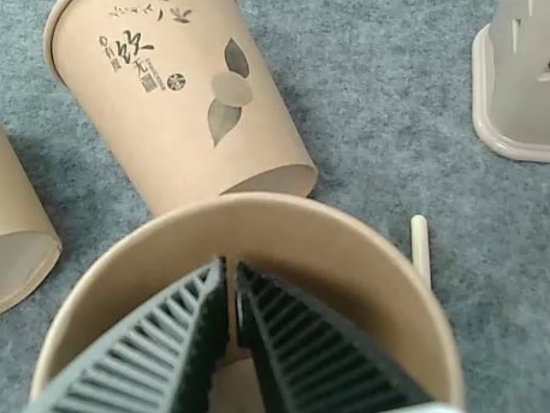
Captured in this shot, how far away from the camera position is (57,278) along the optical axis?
206mm

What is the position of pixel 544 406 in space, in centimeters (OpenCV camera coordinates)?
(8.6, 6.4, 17.6)

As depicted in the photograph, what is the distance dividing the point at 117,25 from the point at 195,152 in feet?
0.164

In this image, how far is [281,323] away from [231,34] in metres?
0.107

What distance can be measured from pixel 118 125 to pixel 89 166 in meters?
0.063

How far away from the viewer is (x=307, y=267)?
129mm

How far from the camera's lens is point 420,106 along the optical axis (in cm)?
22.9

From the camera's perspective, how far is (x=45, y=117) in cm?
24.0

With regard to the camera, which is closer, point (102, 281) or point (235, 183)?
point (102, 281)

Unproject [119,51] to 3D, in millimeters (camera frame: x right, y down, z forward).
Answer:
(-48, -48, 168)

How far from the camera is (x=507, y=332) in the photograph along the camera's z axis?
187 millimetres

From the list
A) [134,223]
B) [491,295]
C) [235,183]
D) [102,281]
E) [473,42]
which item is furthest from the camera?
[473,42]

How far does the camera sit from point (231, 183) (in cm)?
15.6

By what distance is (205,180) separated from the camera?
0.517 feet

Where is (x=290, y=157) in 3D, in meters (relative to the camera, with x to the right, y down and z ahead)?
(0.005, -0.015, 0.167)

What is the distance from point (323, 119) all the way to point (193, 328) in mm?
147

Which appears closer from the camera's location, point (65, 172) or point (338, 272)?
point (338, 272)

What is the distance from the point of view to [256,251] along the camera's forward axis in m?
0.128

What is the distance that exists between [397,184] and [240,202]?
0.115 meters

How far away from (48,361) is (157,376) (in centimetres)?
2.1

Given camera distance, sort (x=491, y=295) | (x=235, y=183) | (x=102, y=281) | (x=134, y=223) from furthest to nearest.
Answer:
(x=134, y=223)
(x=491, y=295)
(x=235, y=183)
(x=102, y=281)

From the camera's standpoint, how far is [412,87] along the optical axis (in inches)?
9.22

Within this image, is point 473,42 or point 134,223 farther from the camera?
point 473,42
